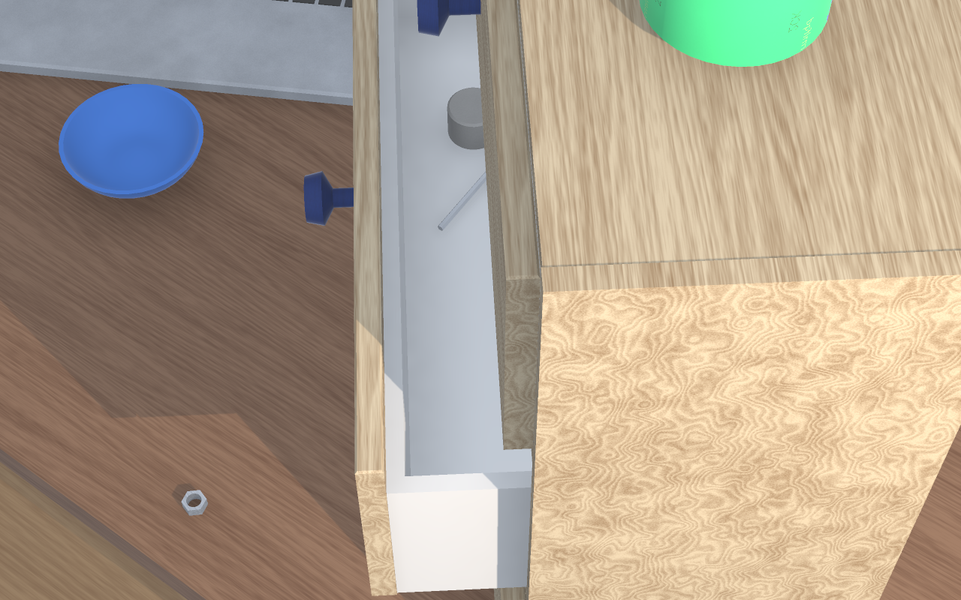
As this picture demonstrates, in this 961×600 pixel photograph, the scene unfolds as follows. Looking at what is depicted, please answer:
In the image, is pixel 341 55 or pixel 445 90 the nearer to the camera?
pixel 445 90

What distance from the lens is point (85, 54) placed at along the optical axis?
3.826 ft

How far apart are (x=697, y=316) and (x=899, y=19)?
0.495ft

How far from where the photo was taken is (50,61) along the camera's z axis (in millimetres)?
1163

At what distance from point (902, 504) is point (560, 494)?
14.7 centimetres

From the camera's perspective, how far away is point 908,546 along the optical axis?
960 millimetres

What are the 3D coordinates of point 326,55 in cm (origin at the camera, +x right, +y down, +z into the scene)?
(-10.8, -17.2, 116.4)

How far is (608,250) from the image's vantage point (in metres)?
0.566

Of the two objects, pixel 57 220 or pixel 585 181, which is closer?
pixel 585 181

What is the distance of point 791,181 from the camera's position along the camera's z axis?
0.583 meters

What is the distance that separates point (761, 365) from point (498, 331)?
0.118 meters

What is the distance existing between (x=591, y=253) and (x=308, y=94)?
24.24 inches

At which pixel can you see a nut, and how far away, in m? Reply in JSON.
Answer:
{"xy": [193, 496], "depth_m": 0.977}

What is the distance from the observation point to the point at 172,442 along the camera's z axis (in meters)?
1.001

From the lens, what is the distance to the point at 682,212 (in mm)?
575

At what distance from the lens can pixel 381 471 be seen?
686 mm

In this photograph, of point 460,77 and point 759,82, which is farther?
point 460,77

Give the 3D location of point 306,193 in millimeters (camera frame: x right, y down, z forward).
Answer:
(-87, -54, 831)
